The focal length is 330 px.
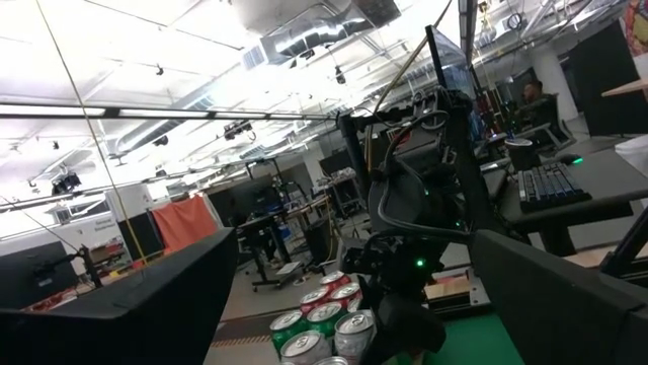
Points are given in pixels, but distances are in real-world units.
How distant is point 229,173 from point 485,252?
5.698 meters

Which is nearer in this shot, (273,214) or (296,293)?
(296,293)

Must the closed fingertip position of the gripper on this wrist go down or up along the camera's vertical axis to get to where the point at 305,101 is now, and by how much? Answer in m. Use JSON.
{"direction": "up", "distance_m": 1.375}

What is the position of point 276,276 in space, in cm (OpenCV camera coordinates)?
(-65.8, 119.4, 431.2)

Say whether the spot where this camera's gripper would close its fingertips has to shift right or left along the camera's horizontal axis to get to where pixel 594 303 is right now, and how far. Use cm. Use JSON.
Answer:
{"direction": "right", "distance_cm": 4.2}

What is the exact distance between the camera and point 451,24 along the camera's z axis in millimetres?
3953

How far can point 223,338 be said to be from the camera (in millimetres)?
3294

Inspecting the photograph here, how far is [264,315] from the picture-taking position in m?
3.459

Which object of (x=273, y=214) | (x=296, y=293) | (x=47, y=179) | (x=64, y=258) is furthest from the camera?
(x=47, y=179)

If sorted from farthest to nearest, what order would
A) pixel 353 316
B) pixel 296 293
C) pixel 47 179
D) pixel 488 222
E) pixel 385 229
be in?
pixel 47 179 → pixel 296 293 → pixel 488 222 → pixel 353 316 → pixel 385 229

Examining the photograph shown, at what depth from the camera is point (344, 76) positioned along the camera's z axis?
5278 millimetres

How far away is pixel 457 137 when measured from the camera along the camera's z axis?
1.873 feet

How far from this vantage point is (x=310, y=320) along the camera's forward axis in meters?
0.481

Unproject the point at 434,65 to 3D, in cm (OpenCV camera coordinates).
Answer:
(28.9, -32.1, 87.5)

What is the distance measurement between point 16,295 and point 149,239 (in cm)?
234.1

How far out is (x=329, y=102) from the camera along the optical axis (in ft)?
17.790

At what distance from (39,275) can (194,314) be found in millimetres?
3355

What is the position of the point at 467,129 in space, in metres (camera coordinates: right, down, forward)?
(0.245, -0.098, 0.569)

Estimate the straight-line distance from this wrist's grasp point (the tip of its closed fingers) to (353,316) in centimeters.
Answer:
34.7

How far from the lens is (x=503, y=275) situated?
90 mm

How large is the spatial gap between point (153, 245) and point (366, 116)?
4456 millimetres

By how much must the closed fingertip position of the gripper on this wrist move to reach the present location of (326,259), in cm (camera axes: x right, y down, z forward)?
(-1.6, 97.4, 432.3)

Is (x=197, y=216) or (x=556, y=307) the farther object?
(x=197, y=216)

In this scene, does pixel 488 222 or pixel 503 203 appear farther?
pixel 503 203

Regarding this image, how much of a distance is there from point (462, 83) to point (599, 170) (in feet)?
1.625

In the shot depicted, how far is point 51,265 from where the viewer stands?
2.616m

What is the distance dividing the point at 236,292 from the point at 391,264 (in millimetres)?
4794
